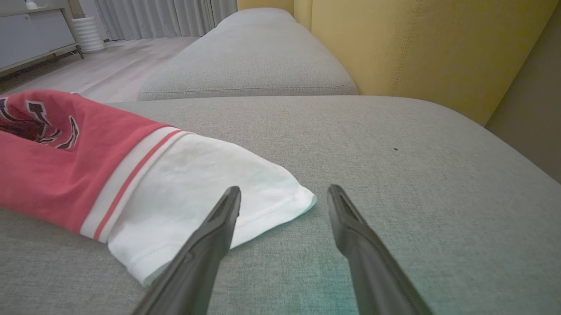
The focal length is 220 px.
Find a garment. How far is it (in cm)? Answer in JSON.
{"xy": [115, 175], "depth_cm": 14.2}
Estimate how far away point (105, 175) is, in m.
0.14
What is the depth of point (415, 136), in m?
0.25
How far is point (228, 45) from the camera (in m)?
0.67
